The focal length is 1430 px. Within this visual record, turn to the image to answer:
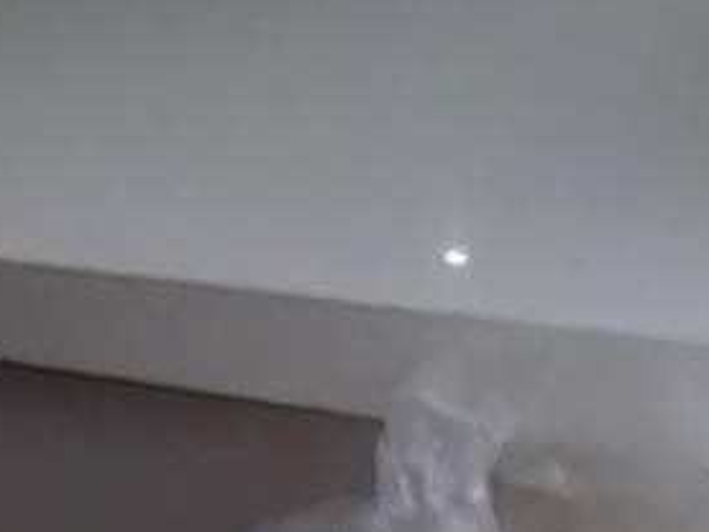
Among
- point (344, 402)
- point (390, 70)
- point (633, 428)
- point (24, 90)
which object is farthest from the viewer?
point (24, 90)

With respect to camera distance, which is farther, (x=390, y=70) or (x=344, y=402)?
(x=390, y=70)

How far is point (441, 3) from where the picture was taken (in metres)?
1.223

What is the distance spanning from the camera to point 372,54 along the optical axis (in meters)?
1.325

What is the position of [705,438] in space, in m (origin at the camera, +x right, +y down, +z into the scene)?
(0.144, 0.071, 0.613)

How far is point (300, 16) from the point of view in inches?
53.71

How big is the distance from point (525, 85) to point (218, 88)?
1.096 ft

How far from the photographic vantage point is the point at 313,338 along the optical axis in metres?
0.689

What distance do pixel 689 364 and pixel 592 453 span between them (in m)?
0.060

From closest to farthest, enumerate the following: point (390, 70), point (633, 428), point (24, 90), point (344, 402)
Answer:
1. point (633, 428)
2. point (344, 402)
3. point (390, 70)
4. point (24, 90)

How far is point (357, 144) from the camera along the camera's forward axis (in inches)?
53.98

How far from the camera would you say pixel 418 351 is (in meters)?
0.664

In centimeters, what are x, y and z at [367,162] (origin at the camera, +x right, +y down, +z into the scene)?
(1.2, -9.9, 137.4)

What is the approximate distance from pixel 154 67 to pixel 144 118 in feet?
0.177

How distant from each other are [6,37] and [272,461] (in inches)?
33.51

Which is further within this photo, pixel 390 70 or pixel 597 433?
pixel 390 70

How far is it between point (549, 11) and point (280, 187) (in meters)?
0.393

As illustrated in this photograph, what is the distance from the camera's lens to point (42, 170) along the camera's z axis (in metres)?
1.448

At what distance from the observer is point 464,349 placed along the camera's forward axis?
0.645 m

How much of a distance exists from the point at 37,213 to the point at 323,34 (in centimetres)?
35.0

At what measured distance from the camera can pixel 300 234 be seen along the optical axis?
1.442 meters

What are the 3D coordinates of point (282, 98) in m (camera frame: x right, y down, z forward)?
(-0.071, -0.166, 1.412)

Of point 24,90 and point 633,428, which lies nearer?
point 633,428
